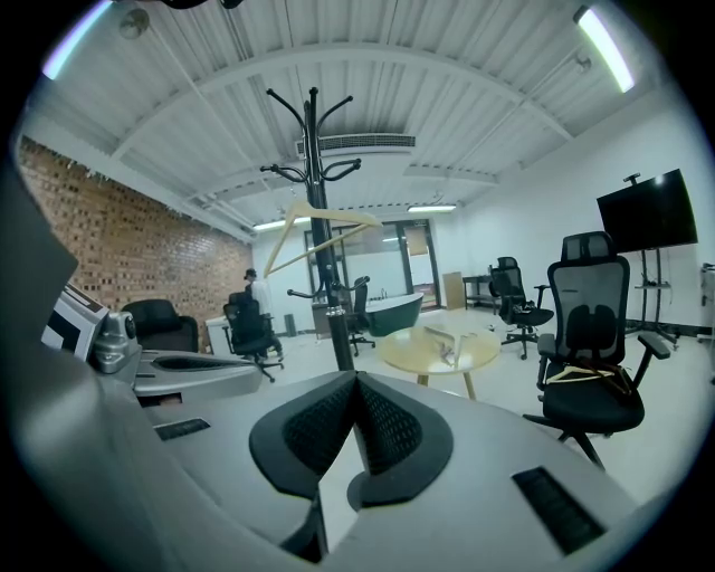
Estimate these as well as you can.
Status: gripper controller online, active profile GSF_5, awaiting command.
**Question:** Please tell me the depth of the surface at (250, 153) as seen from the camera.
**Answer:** 2.14 m

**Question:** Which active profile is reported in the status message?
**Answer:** GSF_5

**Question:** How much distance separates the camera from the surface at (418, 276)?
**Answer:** 5.83 m

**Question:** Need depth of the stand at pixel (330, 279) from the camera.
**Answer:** 0.48 m

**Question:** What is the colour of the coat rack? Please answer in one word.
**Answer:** Black

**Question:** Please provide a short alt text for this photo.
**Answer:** A fisheye view from a robotic gripper shows a coat rack with a hanger in a bright office room.

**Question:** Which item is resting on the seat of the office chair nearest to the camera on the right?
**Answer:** A clothes hanger

